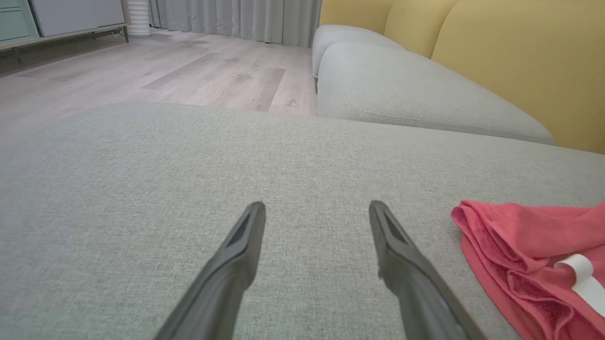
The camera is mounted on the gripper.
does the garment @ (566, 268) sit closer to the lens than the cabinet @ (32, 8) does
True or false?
true
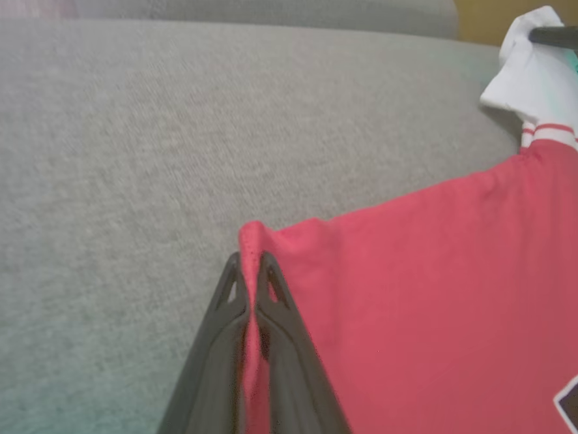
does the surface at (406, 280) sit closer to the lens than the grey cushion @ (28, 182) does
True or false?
false
